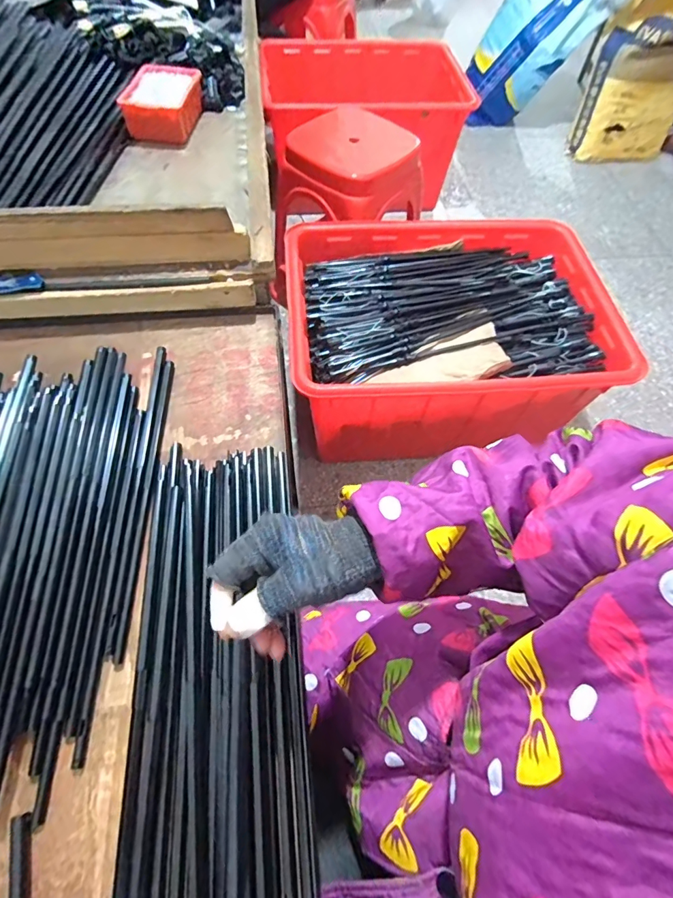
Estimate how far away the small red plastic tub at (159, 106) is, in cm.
71.9
